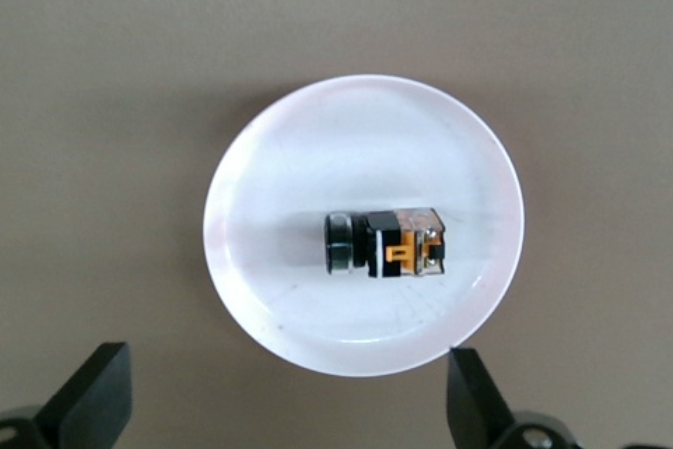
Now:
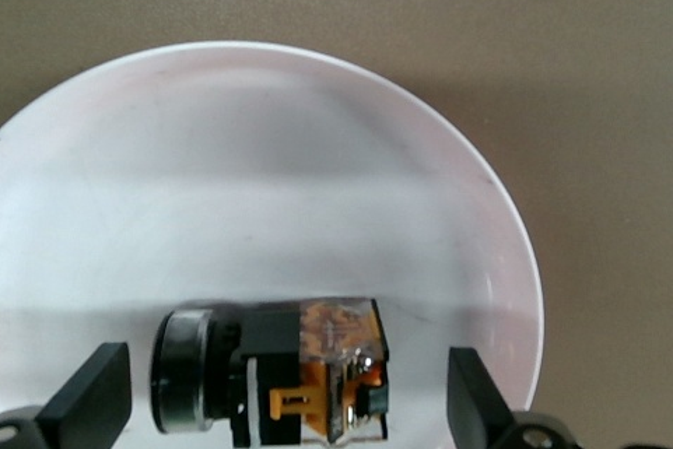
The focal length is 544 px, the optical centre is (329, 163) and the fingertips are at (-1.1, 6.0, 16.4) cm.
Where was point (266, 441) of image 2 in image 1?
[384, 274]
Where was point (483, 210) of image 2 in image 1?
[491, 159]
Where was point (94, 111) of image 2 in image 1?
[287, 113]
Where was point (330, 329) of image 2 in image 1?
[412, 221]
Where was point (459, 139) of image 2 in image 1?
[478, 121]
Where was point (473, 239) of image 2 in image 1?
[486, 175]
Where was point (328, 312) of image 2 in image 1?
[409, 214]
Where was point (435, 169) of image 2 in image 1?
[465, 137]
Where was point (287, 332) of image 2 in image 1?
[391, 221]
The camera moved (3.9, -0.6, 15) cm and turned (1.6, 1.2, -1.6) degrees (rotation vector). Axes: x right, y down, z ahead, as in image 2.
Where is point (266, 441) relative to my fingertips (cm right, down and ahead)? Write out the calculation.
Match in image 1: (384, 274)
Lens distortion: small
Without the rotation = (384, 274) rotated by (-1.6, -1.2, 1.6) degrees = (369, 291)
Parallax in y = 291 − 441 = -150 px
Pixels from centre = 291 − 163 = 128 px
Depth = (focal length × move down − pixels from centre × move ahead) / parallax = (544 × (-0.6) − 128 × 15) / (-150) = (-326.4 − 1920) / (-150) = -2246.4 / (-150) = 15.0 cm
Right of the camera = (x − centre x) × depth / focal length = (266 − 329) × 15.0 / 544 = -1.7 cm
Down from the camera = (y − centre y) × depth / focal length = (441 − 163) × 15.0 / 544 = 7.7 cm
From the fingertips = (right, down, depth) − fingertips = (-1.7, 7.7, 15.0) − (-1.1, 6.0, 16.4) = (-0.6, 1.7, -1.4) cm
Between the fingers? maybe
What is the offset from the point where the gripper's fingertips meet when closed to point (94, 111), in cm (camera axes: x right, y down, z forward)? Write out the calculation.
Match in image 1: (287, 113)
Lens distortion: small
Without the rotation = (287, 113) rotated by (-1.6, -1.2, 1.6) degrees = (277, 127)
Parallax in x = 277 − 94 = 183 px
Pixels from centre = 277 − 329 = -52 px
Depth = (focal length × move right − pixels from centre × move ahead) / parallax = (544 × 3.9 − (-52) × 15) / 183 = (2121.6 − (-780)) / 183 = 2901.6 / 183 = 15.9 cm
Right of the camera = (x − centre x) × depth / focal length = (94 − 329) × 15.9 / 544 = -6.9 cm
Down from the camera = (y − centre y) × depth / focal length = (111 − 163) × 15.9 / 544 = -1.5 cm
From the fingertips = (right, down, depth) − fingertips = (-6.9, -1.5, 15.9) − (-1.1, 6.0, 16.4) = (-5.8, -7.5, -0.5) cm
Between the fingers? no
